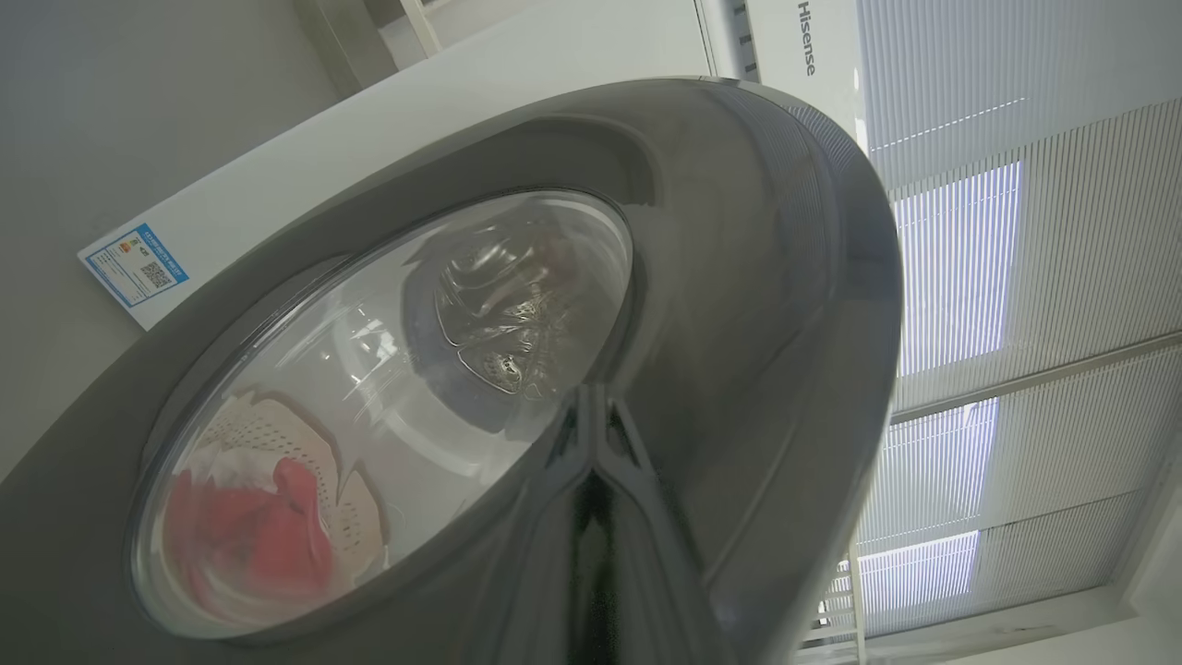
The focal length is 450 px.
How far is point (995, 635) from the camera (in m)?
2.55
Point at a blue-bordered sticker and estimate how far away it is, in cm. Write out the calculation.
Position in the image: (133, 264)
Endpoints: (119, 238), (153, 295)
Apparent span = √((153 − 119)² + (295 − 238)²) = 66 px
True span ≈ 6.6 cm
Depth = focal length × true span / apparent span = 450 × 6.6 / 66 = 45.0 cm
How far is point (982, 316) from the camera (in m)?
1.60
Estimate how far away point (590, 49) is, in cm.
36.5
